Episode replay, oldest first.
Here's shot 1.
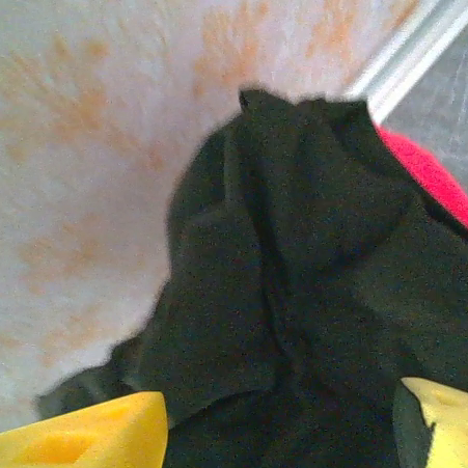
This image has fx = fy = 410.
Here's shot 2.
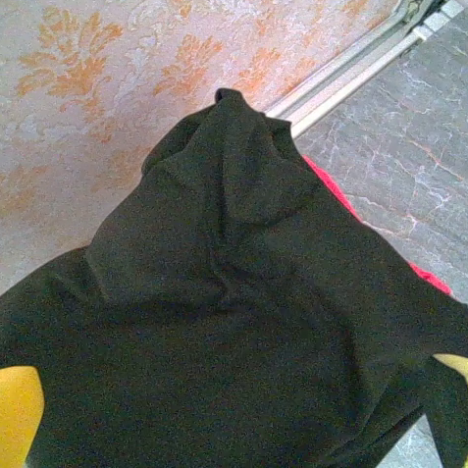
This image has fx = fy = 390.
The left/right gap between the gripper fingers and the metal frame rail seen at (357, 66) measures 12.7 centimetres to the right.
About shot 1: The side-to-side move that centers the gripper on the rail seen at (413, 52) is 9.3 centimetres to the right.
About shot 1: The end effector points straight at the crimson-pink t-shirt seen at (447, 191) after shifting 6.9 centimetres to the right and 2.1 centimetres up.
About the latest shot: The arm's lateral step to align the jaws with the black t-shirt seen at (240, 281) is 0.5 centimetres to the right.
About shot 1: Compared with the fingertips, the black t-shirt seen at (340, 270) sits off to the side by 2.3 centimetres to the right.
